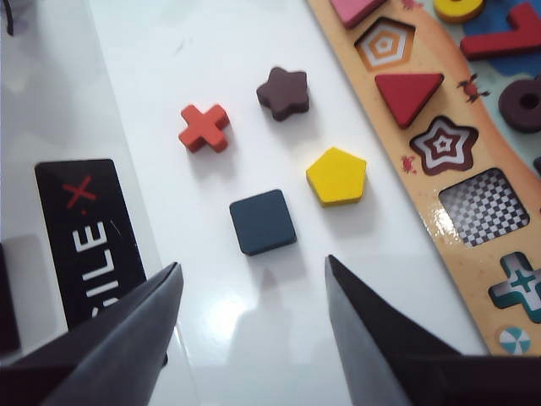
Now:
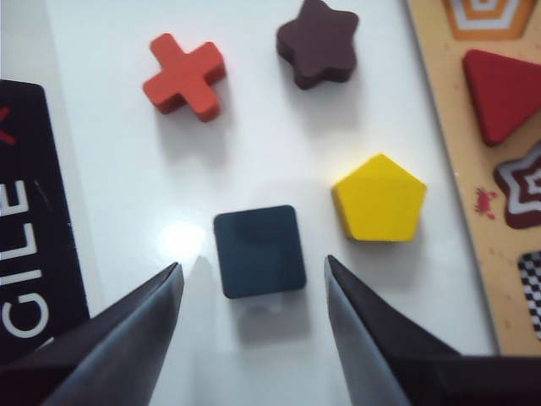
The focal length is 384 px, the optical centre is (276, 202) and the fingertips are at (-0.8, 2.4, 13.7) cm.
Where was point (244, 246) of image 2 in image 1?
[251, 218]
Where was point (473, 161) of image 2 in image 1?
[395, 140]
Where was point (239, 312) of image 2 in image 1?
[255, 267]
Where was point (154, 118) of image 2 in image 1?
[187, 157]
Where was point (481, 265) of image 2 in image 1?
[415, 204]
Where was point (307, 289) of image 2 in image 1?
[298, 243]
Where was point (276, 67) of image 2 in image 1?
[261, 112]
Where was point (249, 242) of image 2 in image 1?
[254, 215]
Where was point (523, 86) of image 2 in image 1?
[413, 88]
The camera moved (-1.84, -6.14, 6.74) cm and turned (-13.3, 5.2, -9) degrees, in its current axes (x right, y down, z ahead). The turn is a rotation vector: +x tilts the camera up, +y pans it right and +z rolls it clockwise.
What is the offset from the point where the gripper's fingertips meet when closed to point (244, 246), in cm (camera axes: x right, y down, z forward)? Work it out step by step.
Match in image 1: (251, 218)
Lens distortion: small
Without the rotation = (251, 218) rotated by (13.3, -5.2, 9) degrees = (220, 121)
Parallax in y = 121 - 246 = -125 px
Pixels from centre = 121 - 202 = -81 px
Depth = (focal length × move down - pixels from centre × move ahead) / parallax = (384 × (-6.14) - (-81) × 6.74) / (-125) = (-2357.76 - (-545.94)) / (-125) = -1811.82 / (-125) = 14.5 cm
Right of the camera = (x - centre x) × depth / focal length = (244 - 276) × 14.5 / 384 = -1.2 cm
Down from the camera = (y - centre y) × depth / focal length = (246 - 202) × 14.5 / 384 = 1.7 cm
From the fingertips = (right, down, depth) - fingertips = (-1.2, 1.7, 14.5) - (-0.8, 2.4, 13.7) = (-0.4, -0.7, 0.8) cm
Between the fingers? maybe
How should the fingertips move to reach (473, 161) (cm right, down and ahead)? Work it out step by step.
Match in image 1: (395, 140)
Lens distortion: small
Without the rotation = (395, 140) rotated by (13.3, -5.2, 9) degrees = (379, 64)
Parallax in y = 64 - 161 = -97 px
Pixels from centre = 64 - 202 = -138 px
Depth = (focal length × move down - pixels from centre × move ahead) / parallax = (384 × (-6.14) - (-138) × 6.74) / (-97) = (-2357.76 - (-930.12)) / (-97) = -1427.64 / (-97) = 14.7 cm
Right of the camera = (x - centre x) × depth / focal length = (473 - 276) × 14.7 / 384 = 7.5 cm
Down from the camera = (y - centre y) × depth / focal length = (161 - 202) × 14.7 / 384 = -1.6 cm
From the fingertips = (right, down, depth) - fingertips = (7.5, -1.6, 14.7) - (-0.8, 2.4, 13.7) = (8.3, -4.0, 1.0) cm
Between the fingers? no
